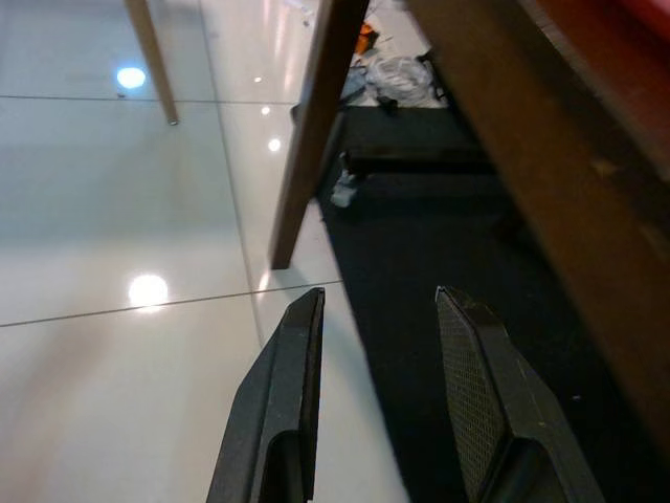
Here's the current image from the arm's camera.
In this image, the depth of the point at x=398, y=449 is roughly 79.5 cm.
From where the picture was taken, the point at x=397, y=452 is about 79.5 cm away.
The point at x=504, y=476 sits 6.8 cm from the camera.
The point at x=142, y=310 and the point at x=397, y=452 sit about 55.2 cm from each other.
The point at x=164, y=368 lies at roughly 77.4 cm from the camera.
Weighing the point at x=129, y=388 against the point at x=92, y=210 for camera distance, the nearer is the point at x=129, y=388.
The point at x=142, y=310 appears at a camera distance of 81.6 cm.
